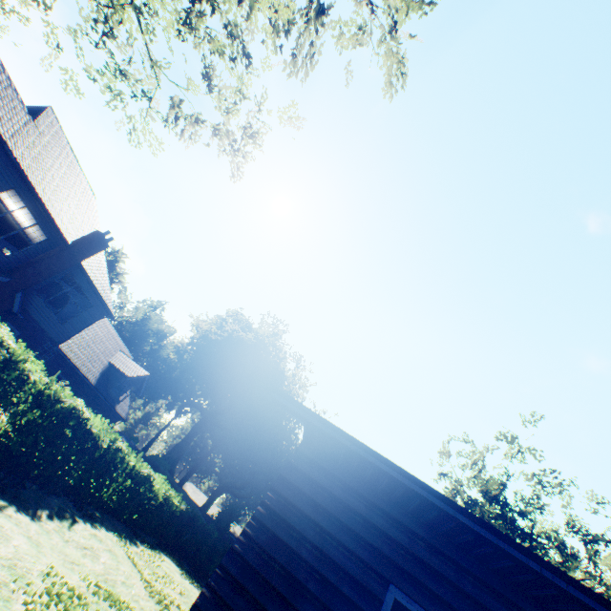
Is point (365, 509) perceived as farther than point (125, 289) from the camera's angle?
No

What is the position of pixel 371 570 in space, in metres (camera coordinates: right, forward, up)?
(0.93, 4.28, -3.71)

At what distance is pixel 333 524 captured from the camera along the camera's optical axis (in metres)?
4.64

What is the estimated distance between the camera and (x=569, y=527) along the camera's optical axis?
2381 cm

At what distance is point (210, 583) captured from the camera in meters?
4.14

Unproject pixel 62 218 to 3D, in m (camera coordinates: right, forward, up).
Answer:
(-13.22, 16.62, 4.75)

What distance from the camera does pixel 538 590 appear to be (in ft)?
12.8

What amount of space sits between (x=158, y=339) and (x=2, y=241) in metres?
43.3

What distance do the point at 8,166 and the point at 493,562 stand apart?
68.8 ft

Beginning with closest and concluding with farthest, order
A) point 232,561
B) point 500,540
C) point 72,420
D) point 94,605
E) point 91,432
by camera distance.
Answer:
point 500,540
point 232,561
point 94,605
point 72,420
point 91,432

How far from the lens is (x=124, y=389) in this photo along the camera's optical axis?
82.5 feet

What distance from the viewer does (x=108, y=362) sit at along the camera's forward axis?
2491 centimetres

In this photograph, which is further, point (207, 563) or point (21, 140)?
point (207, 563)

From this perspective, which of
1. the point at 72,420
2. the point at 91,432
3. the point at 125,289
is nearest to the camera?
the point at 72,420

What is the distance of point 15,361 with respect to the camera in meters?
8.16

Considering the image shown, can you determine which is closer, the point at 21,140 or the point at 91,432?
the point at 91,432

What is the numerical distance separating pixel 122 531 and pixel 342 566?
1445 cm

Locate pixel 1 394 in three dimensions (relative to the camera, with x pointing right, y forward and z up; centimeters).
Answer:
(-830, 834, -244)

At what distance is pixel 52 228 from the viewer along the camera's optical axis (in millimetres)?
16094

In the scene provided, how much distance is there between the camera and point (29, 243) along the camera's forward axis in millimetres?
21766

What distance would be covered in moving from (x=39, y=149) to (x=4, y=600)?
744 inches

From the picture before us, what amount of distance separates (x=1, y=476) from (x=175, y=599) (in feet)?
27.3

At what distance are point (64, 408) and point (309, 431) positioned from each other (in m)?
10.3
